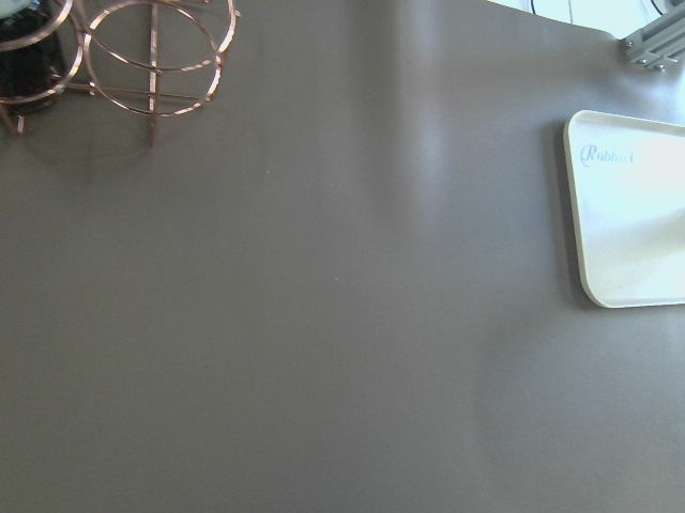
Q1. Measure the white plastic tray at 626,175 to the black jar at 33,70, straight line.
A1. 591 mm

